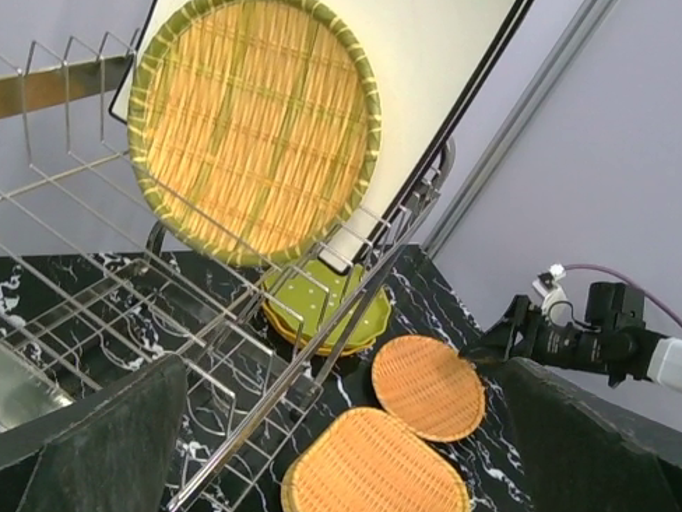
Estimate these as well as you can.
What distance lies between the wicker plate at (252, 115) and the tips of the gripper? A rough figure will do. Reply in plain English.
approx 27cm
